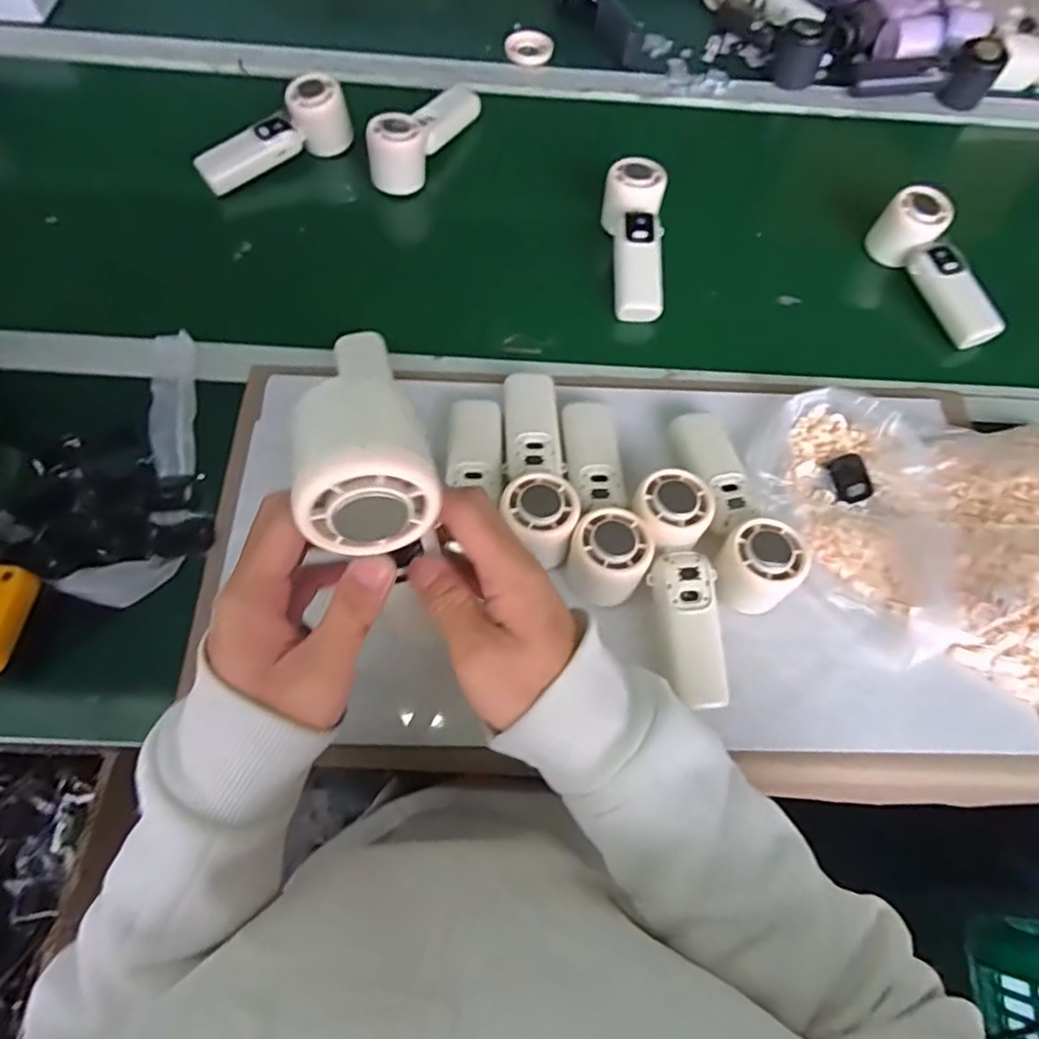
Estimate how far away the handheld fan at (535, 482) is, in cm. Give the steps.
Endpoints: (543, 375), (543, 568)
True span ≈ 15.3 cm
Span in pixels = 568 − 375 = 193 px
Focal length ≈ 620 px
Distance = focal length × true span ÷ span in pixels = 620 × 15.3 ÷ 193 = 49.2 cm
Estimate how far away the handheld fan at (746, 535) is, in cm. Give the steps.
Endpoints: (700, 412), (763, 614)
True span ≈ 16.2 cm
Span in pixels = √((763 − 700)² + (614 − 412)²) = 212 px
Distance = focal length × true span ÷ span in pixels = 620 × 16.2 ÷ 212 = 47.4 cm
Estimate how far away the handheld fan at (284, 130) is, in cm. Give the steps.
Endpoints: (193, 160), (347, 105)
True span ≈ 16.8 cm
Span in pixels = √((347 − 193)² + (160 − 105)²) = 164 px
Distance = focal length × true span ÷ span in pixels = 620 × 16.8 ÷ 164 = 63.5 cm
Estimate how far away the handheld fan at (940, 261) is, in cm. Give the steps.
Endpoints: (887, 204), (1005, 328)
True span ≈ 16.7 cm
Span in pixels = √((1005 − 887)² + (328 − 204)²) = 171 px
Distance = focal length × true span ÷ span in pixels = 620 × 16.7 ÷ 171 = 60.5 cm
